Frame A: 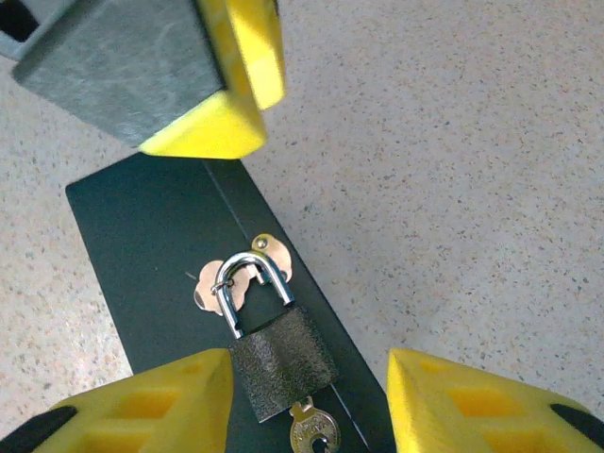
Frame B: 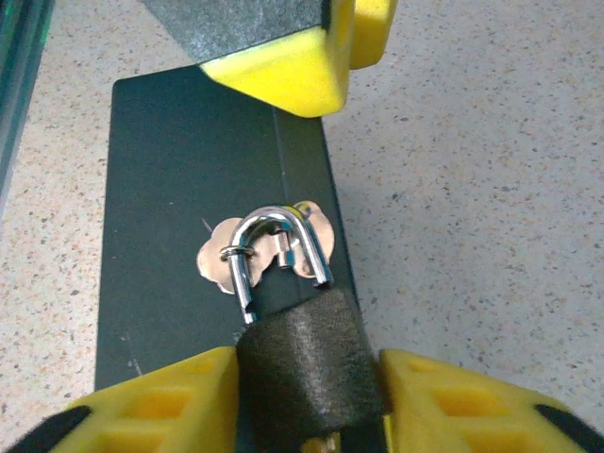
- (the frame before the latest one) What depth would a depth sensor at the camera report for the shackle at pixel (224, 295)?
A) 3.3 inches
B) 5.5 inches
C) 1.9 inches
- B) 5.5 inches
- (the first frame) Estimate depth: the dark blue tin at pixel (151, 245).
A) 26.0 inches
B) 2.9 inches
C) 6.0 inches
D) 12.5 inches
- C) 6.0 inches
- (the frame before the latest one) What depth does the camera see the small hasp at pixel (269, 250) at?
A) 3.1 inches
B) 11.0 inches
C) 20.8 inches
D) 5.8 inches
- D) 5.8 inches
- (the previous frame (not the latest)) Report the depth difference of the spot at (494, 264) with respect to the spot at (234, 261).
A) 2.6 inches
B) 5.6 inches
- B) 5.6 inches
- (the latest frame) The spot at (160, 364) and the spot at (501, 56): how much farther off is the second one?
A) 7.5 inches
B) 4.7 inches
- A) 7.5 inches
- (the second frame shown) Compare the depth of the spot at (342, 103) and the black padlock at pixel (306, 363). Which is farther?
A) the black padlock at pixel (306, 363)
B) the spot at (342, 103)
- B) the spot at (342, 103)
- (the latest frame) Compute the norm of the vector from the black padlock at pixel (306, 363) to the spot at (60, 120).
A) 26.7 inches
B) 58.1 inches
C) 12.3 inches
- C) 12.3 inches
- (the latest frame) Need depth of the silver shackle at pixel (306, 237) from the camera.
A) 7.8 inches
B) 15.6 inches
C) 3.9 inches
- C) 3.9 inches
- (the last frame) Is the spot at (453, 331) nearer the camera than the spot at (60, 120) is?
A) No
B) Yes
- B) Yes
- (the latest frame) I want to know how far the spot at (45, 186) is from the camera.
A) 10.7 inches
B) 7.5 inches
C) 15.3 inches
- A) 10.7 inches
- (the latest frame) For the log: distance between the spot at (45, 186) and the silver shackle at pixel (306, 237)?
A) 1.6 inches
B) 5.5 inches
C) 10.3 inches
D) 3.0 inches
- C) 10.3 inches
